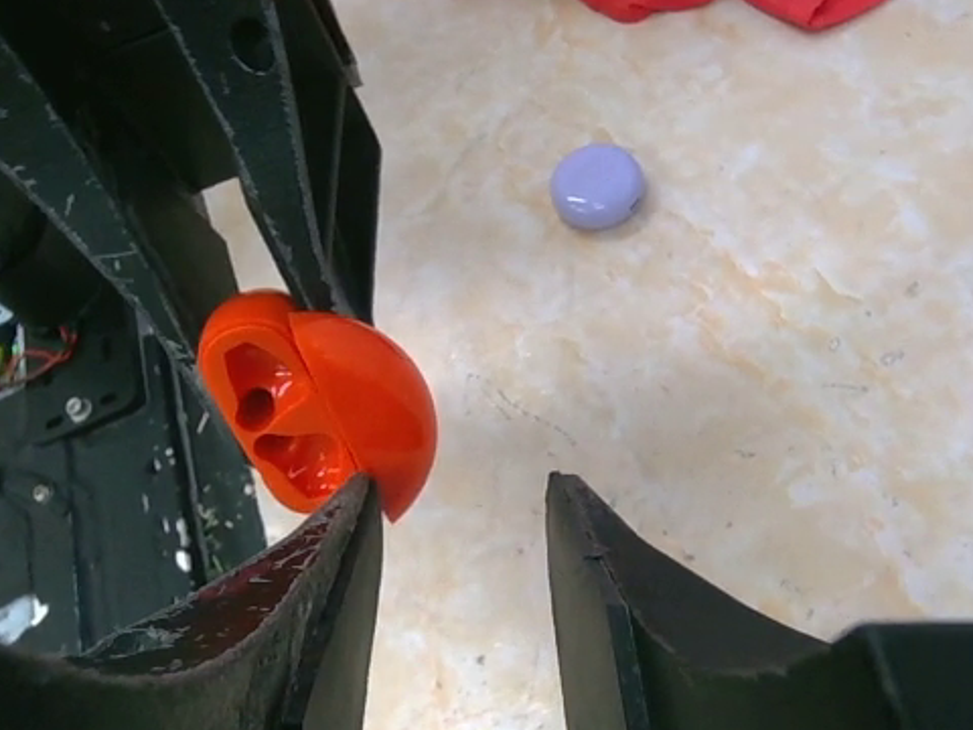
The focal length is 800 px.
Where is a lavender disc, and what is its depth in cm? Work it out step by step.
Location: (596, 187)
Endpoints: (550, 187), (645, 187)
Span in the image = 645 − 550 = 95 px
True span ≈ 5.0 cm
Depth = focal length × true span / span in the image = 800 × 5.0 / 95 = 42.1 cm
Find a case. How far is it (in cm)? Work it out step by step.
Location: (319, 406)
Endpoints: (199, 371), (434, 454)
Span in the image = √((434 − 199)² + (454 − 371)²) = 249 px
True span ≈ 4.8 cm
Depth = focal length × true span / span in the image = 800 × 4.8 / 249 = 15.4 cm
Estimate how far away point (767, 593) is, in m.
0.33
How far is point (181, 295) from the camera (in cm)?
16.0
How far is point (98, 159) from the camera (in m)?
0.15
